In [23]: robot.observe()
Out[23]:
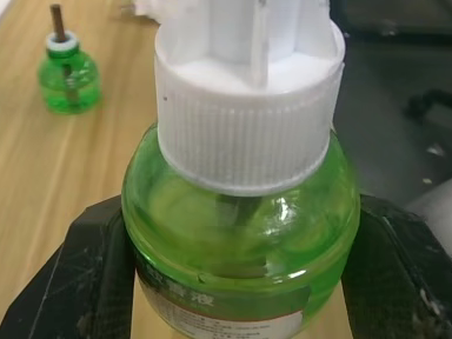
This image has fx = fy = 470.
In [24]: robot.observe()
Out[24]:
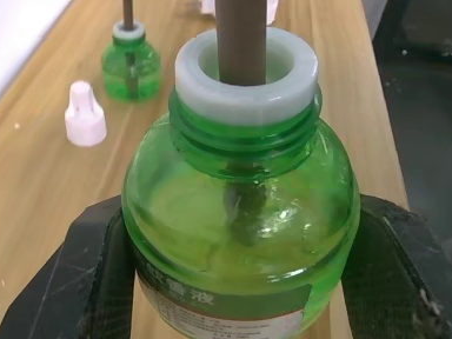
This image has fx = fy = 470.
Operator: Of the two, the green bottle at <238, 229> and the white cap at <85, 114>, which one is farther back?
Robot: the white cap
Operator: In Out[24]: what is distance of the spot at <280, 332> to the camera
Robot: 3.3 in
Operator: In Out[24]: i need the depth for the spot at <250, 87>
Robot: 2.6 in
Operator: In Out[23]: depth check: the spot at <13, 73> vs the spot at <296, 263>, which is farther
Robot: the spot at <13, 73>
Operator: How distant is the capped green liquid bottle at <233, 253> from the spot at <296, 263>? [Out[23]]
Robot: 0.4 in
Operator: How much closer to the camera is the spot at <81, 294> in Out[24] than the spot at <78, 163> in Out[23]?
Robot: 9.6 in
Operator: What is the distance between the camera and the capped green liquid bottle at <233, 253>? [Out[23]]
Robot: 2.7 in
